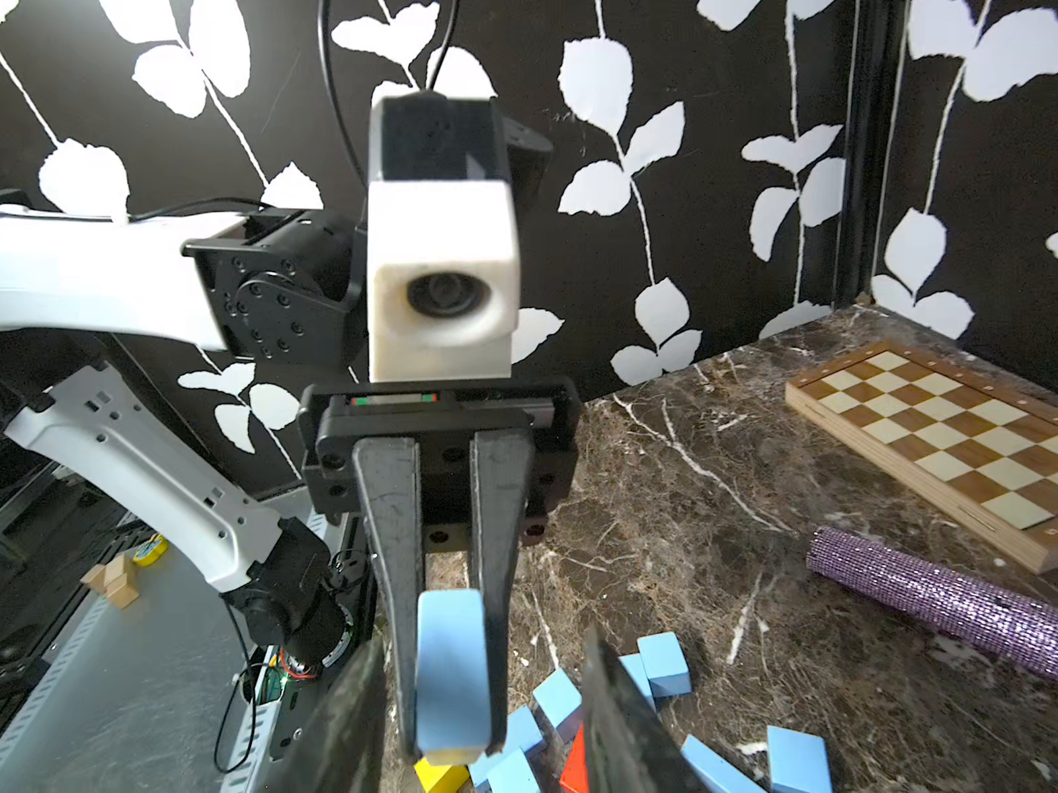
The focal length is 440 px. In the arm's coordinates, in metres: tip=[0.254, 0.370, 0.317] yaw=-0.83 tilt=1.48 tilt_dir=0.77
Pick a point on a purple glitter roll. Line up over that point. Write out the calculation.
Purple glitter roll: at (972, 609)
Spot straight below the gripper: (497, 700)
Gap right in the image ≈ 0.262 m
Gap up in the image ≈ 0.131 m
Image right, in the arm's axes = (cos(yaw), sin(yaw)) = (cos(-0.83), sin(-0.83)) = (0.675, -0.738)
Image up, in the arm's axes = (-sin(yaw), cos(yaw)) = (0.738, 0.675)
Move = gap right * image right + gap up * image up = 0.262 * (0.675, -0.738) + 0.131 * (0.738, 0.675) = (0.274, -0.105) m
Goal = tip + move = (0.254, 0.370) + (0.274, -0.105) = (0.528, 0.265) m
Length of the move = sqrt(0.274^2 + (-0.105)^2) = 0.293 m
Already lined up (within 0.02 m)? 0.293 >= 0.02, so no
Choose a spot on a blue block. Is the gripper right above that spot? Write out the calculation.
Blue block: at (449, 672)
Spot straight below the gripper: (497, 700)
Gap right in the image ≈ -0.009 m
Gap up in the image ≈ 0.005 m
Image right, in the arm's axes = (cos(yaw), sin(yaw)) = (cos(-0.83), sin(-0.83)) = (0.675, -0.738)
Image up, in the arm's axes = (-sin(yaw), cos(yaw)) = (0.738, 0.675)
Move = gap right * image right + gap up * image up = -0.009 * (0.675, -0.738) + 0.005 * (0.738, 0.675) = (-0.002, 0.010) m
Goal = tip + move = (0.254, 0.370) + (-0.002, 0.010) = (0.252, 0.380) m
Length of the move = sqrt((-0.002)^2 + 0.010^2) = 0.010 m
Lined up (within 0.02 m)? 0.010 < 0.02, so yes
